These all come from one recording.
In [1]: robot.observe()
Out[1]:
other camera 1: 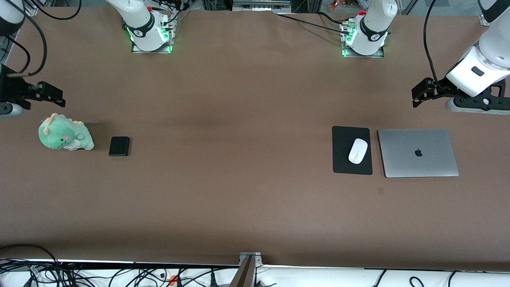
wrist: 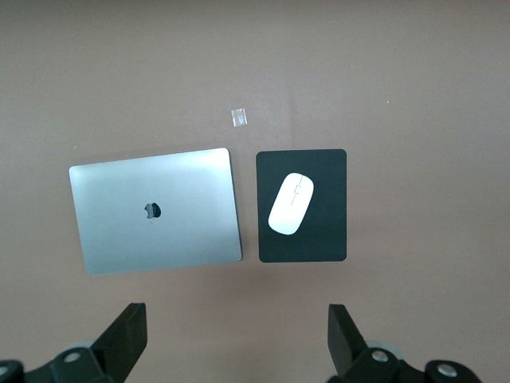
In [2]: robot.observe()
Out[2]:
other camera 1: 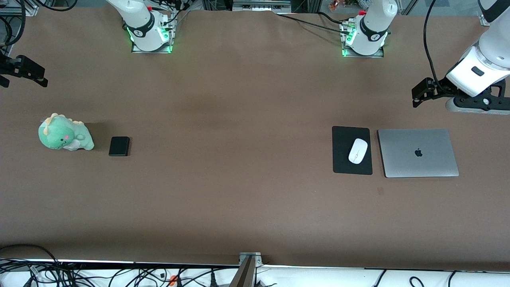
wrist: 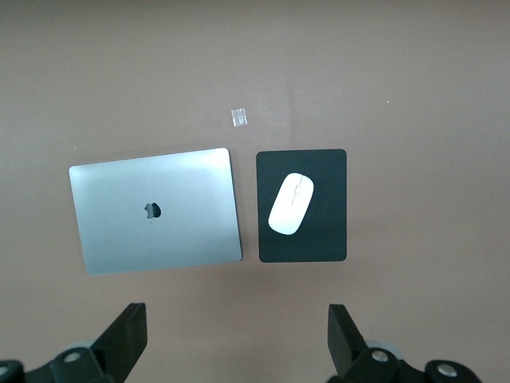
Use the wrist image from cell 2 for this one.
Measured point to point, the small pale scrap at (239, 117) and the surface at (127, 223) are 28.5 centimetres apart.
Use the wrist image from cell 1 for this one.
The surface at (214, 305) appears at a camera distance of 59.5 centimetres.
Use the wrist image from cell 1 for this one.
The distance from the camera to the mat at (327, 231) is 56.9 centimetres.
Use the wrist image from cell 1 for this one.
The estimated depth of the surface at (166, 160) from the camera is 55.6 centimetres.
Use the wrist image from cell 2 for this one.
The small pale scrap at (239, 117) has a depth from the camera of 55.4 centimetres.
